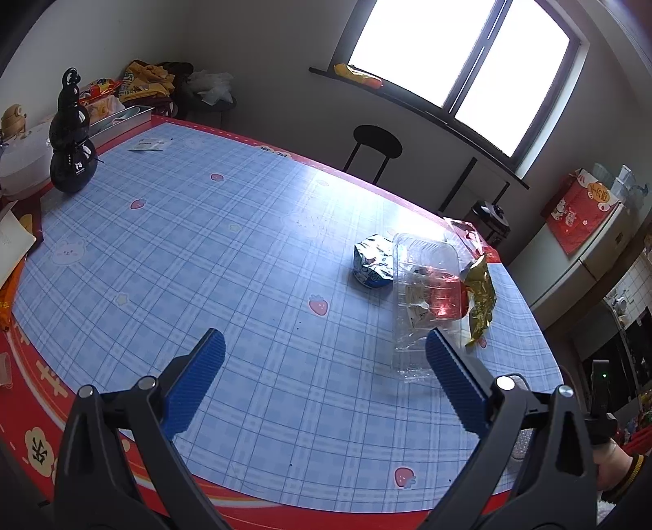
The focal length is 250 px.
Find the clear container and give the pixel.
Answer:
(424,302)

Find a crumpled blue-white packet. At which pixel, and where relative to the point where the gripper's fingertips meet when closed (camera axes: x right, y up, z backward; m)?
(372, 263), offset (0.069, 0.033, -0.237)

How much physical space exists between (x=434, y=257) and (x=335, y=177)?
0.350 meters

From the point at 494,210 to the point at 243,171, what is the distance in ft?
4.347

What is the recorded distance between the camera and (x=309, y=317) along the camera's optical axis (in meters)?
0.294

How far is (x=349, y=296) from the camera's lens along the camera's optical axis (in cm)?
33.9

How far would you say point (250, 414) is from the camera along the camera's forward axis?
19.4 cm

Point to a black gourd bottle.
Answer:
(73, 138)

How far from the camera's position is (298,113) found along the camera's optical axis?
114.5 centimetres

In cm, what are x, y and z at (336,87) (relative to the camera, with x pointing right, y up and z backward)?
(5.0, 87.4, -104.2)

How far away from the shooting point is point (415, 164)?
1.323 metres

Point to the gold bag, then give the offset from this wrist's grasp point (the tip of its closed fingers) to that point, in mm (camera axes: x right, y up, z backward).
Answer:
(481,294), offset (242, -16, -206)

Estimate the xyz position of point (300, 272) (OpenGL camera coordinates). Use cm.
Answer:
(-3.5, -1.5, -33.8)

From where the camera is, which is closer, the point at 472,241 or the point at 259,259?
the point at 259,259

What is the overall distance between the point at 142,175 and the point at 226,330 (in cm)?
35.4

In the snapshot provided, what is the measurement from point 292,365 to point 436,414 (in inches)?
7.49

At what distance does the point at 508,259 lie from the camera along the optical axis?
5.593 ft

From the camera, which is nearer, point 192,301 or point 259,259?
point 192,301

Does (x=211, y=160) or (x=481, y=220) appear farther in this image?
(x=481, y=220)

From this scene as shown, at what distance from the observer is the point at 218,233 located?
0.334 meters

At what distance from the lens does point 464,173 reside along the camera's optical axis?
1317mm

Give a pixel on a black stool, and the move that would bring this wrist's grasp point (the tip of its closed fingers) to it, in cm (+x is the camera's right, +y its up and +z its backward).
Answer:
(377, 140), offset (24.2, 60.9, -95.2)
